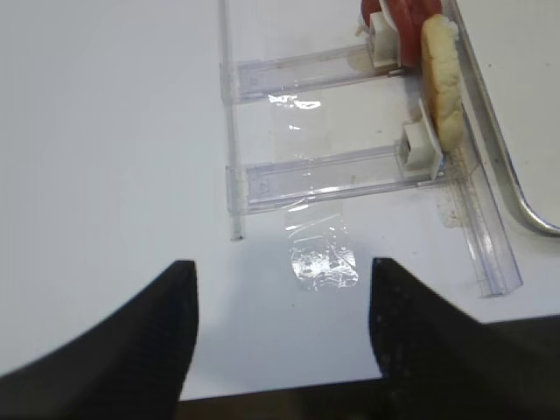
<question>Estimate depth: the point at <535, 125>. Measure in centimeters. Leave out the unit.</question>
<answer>31.9</answer>
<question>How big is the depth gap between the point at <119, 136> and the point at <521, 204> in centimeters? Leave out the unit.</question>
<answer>8.3</answer>
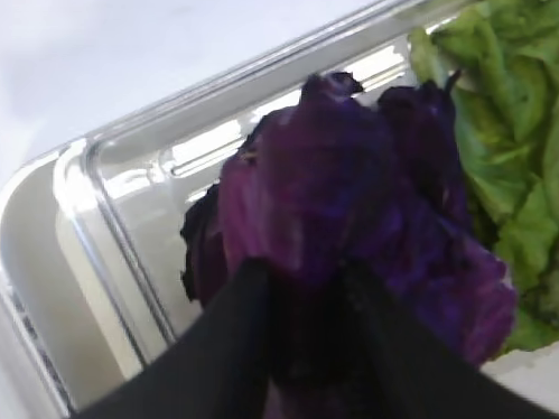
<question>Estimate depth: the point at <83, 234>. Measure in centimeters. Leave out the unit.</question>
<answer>20.4</answer>
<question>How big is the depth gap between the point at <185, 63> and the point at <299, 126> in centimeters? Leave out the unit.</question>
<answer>9.2</answer>
